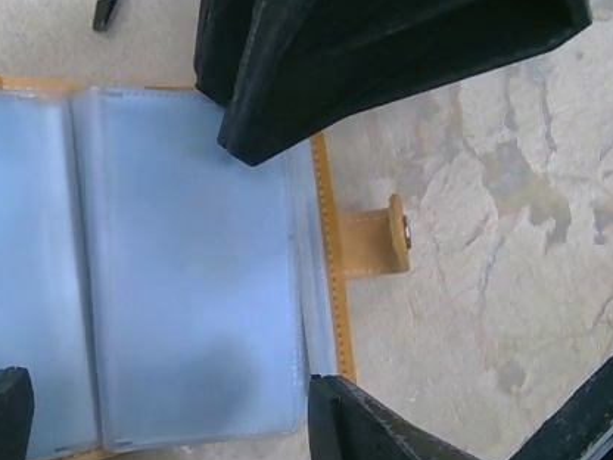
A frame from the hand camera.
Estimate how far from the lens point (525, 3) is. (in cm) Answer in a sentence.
The estimated depth of point (525, 3) from the camera is 13.7 centimeters.

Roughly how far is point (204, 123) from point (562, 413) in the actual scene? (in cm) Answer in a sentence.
Point (204, 123) and point (562, 413) are 17.8 centimeters apart.

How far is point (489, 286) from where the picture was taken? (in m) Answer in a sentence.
The estimated depth of point (489, 286) from the camera is 0.245 meters.

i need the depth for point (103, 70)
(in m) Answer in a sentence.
Along the camera's viewing axis, point (103, 70) is 0.183 meters out.

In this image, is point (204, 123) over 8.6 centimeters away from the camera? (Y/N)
Y

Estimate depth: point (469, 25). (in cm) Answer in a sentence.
Point (469, 25) has a depth from the camera of 14.1 centimeters.

